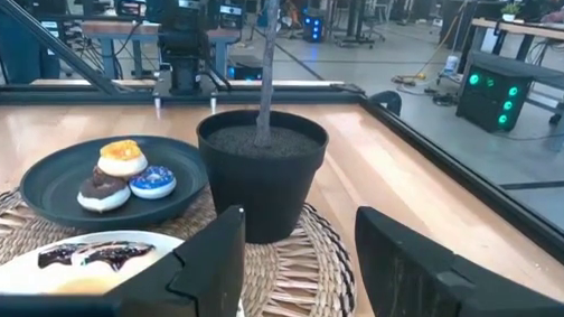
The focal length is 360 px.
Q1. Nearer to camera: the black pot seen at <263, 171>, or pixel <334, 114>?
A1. black pot seen at <263, 171>

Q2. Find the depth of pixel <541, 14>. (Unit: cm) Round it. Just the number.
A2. 343

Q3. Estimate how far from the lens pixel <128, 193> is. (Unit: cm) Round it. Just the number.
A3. 37

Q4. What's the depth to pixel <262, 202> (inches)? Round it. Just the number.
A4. 12

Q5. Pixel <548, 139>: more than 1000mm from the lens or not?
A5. yes

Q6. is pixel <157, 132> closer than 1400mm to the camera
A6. yes

